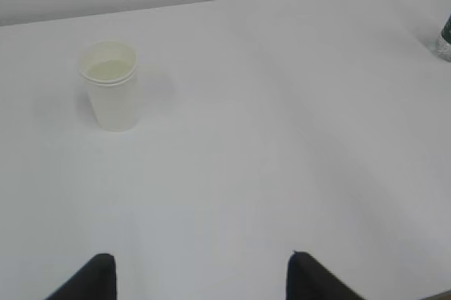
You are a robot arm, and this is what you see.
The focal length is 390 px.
The longest side of the paper cup is approximately 10 centimetres.
Edge to edge, the paper cup spans 5 centimetres.
From the camera's viewpoint, the closer of the bottle and the paper cup is the paper cup.
Taking depth into account, the paper cup seen at (108,63) and the bottle seen at (444,38) are 49 centimetres apart.
